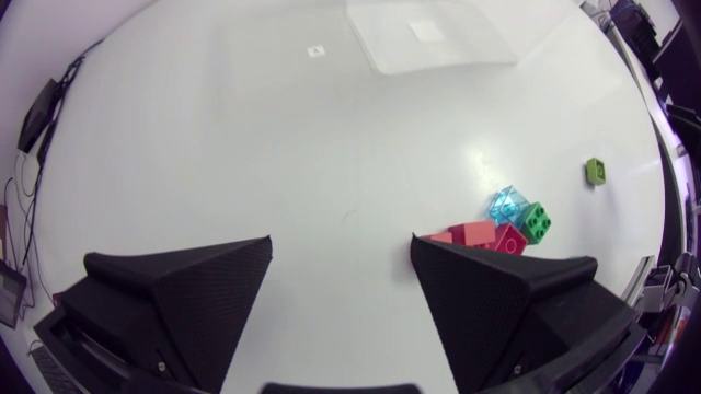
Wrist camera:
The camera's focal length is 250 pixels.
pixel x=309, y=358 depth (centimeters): 18
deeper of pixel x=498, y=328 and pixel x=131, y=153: pixel x=131, y=153
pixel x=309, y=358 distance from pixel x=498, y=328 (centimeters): 20
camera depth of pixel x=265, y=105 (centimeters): 24
